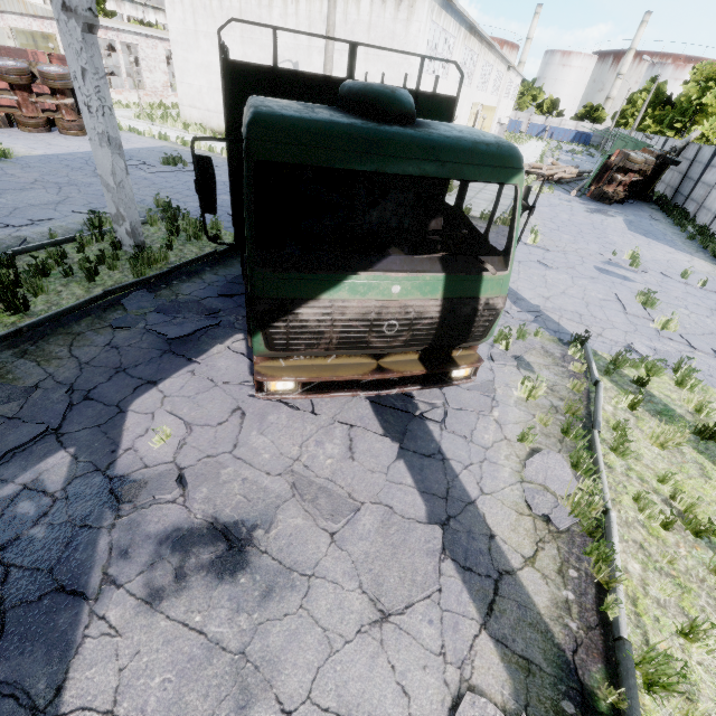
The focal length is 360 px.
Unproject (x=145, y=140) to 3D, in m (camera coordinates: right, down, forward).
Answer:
(-11.81, -12.12, 19.94)

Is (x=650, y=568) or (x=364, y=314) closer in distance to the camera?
(x=364, y=314)

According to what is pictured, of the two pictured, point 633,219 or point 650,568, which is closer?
point 650,568

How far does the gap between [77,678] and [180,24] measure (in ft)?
102

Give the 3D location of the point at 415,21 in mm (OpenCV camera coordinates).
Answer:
(2751, -16052, 17094)

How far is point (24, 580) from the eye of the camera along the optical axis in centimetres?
328

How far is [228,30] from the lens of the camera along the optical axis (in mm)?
20906

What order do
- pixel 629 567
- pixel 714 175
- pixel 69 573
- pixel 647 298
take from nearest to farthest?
pixel 69 573
pixel 629 567
pixel 647 298
pixel 714 175

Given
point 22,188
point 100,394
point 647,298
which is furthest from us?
point 22,188

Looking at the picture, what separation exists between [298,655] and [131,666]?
4.40ft

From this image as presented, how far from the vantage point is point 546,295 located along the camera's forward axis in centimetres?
995

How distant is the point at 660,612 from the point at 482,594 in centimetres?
191

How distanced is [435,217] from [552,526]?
424 cm

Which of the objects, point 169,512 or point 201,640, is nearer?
point 201,640

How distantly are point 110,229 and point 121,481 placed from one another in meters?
7.17

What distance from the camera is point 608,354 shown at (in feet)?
25.8

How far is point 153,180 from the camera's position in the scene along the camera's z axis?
45.7 feet

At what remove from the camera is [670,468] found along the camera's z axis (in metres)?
5.41

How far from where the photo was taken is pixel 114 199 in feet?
26.7

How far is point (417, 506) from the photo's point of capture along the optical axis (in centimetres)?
437

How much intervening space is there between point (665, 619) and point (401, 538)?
9.21 feet

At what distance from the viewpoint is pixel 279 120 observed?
3059 millimetres

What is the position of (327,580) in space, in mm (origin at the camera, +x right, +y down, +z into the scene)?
(-309, 2233, 3600)
